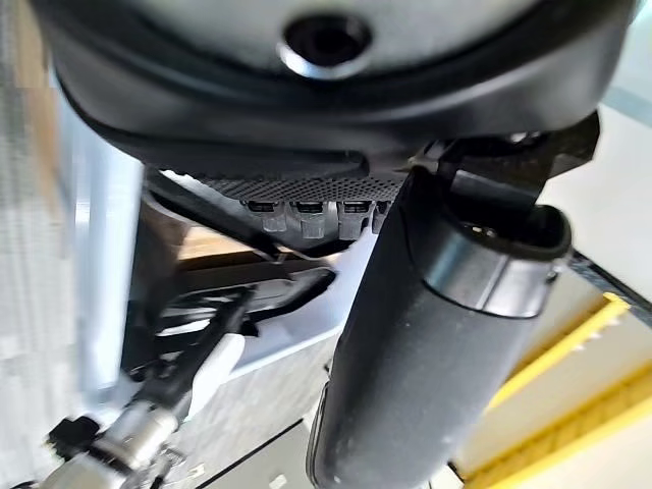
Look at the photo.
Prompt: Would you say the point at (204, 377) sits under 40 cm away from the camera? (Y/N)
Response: Y.

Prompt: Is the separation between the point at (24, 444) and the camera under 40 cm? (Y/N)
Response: N.

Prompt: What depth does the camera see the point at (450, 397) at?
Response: 7.1 cm.

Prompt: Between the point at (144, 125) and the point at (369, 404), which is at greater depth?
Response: The point at (369, 404).

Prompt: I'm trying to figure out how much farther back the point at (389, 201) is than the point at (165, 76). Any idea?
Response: 6.5 cm.

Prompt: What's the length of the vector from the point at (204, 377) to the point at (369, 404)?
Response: 29.6 cm.

